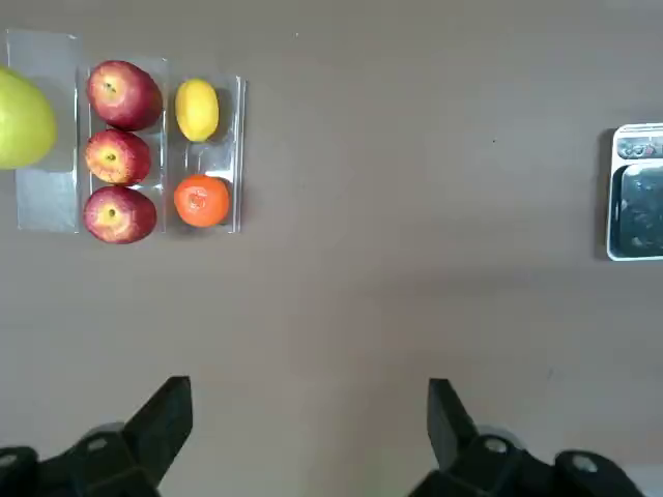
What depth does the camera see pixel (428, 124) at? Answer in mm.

Around 610 mm

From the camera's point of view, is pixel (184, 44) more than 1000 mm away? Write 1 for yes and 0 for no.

0

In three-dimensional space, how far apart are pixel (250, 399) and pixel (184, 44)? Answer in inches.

Around 22.6 in

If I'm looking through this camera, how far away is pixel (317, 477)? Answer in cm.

Around 70.0 cm

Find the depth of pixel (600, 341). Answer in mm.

Around 655 mm

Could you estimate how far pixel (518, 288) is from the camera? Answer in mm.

Around 644 mm

